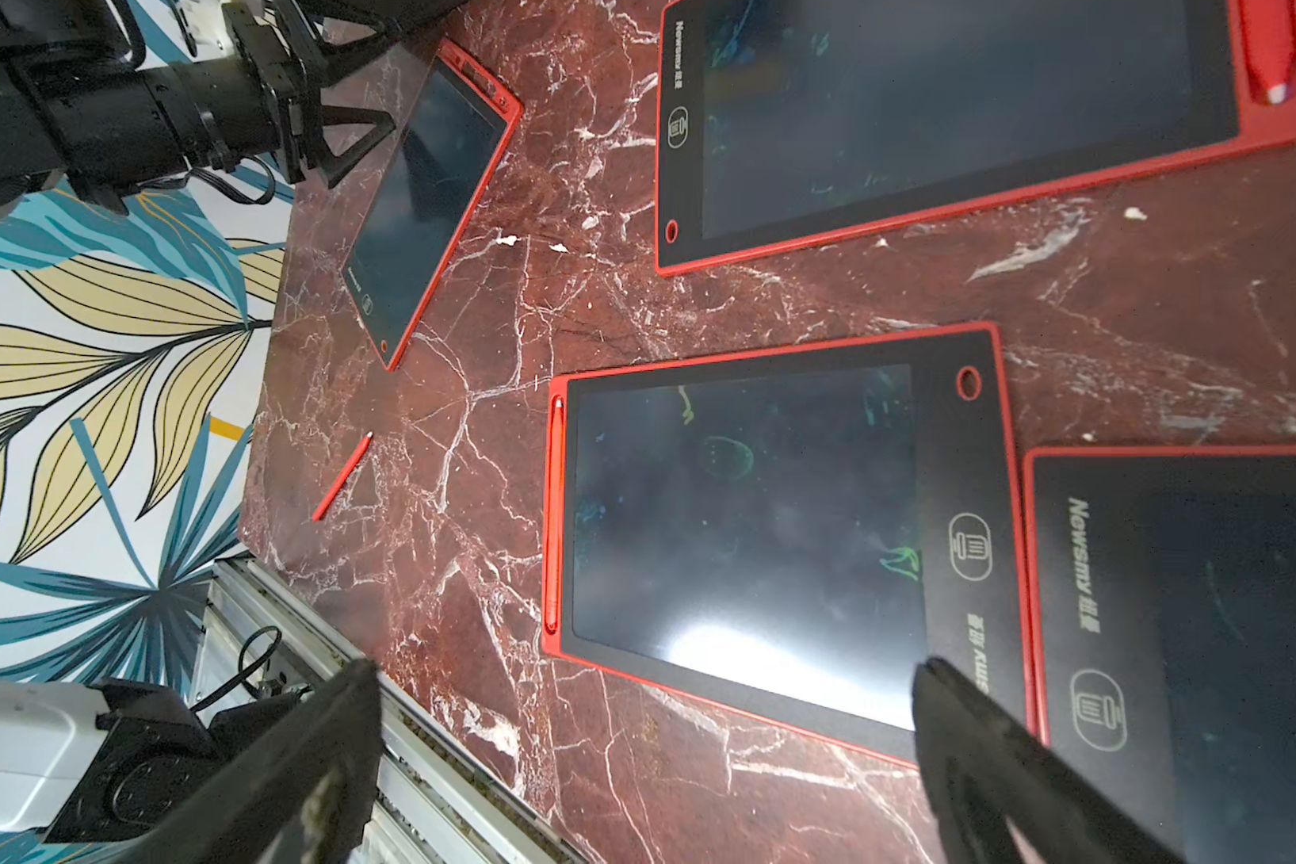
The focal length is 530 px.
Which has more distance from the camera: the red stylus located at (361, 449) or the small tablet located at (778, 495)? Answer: the red stylus
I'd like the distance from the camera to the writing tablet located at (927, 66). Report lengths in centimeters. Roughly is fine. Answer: 21 centimeters
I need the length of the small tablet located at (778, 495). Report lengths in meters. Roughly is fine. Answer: 0.22 meters
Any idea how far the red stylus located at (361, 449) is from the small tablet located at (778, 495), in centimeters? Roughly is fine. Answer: 37 centimeters
